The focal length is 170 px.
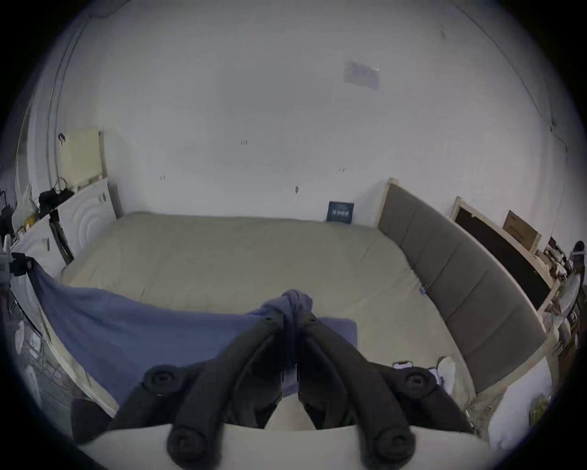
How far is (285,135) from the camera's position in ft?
2.94

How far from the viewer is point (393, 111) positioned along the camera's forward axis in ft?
2.58

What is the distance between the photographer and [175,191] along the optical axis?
103.1 cm

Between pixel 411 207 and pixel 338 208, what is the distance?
48.3 cm

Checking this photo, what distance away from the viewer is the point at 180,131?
0.83m

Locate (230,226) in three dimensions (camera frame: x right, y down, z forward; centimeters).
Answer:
(-36.2, -5.3, 95.7)

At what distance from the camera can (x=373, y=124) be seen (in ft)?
2.76

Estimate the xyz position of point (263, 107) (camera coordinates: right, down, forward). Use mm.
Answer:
(-168, -723, 806)

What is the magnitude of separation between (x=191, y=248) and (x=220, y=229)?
21.6cm

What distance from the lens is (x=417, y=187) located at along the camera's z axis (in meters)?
1.03

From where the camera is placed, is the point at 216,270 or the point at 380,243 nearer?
the point at 216,270

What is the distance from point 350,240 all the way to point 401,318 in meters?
0.51

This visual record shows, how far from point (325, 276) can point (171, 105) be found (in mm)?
1356

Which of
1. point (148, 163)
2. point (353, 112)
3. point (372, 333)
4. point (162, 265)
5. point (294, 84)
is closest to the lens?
point (372, 333)

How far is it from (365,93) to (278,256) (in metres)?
1.05

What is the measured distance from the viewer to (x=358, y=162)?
96.9cm

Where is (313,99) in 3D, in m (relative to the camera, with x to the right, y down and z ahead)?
(0.114, -0.766, 0.784)

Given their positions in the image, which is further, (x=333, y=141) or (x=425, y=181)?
(x=425, y=181)

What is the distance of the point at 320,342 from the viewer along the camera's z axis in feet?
0.23

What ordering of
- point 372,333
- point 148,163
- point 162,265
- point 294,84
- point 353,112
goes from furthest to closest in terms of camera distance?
point 148,163 > point 353,112 > point 294,84 > point 162,265 > point 372,333

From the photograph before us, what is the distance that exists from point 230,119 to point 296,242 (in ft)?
2.65

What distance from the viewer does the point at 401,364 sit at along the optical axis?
0.34 metres

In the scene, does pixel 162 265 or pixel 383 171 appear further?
pixel 383 171
